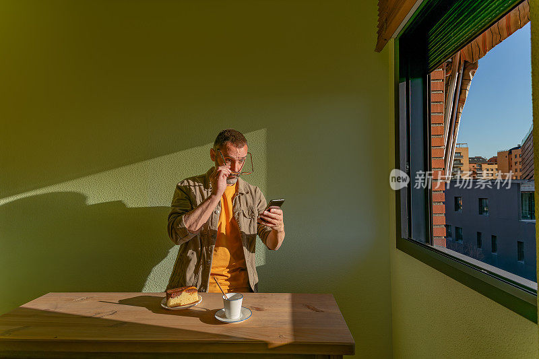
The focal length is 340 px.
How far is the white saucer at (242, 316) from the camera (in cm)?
132.5
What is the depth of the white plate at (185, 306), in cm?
141.8
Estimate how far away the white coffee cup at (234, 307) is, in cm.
129.5
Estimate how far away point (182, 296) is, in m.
1.427
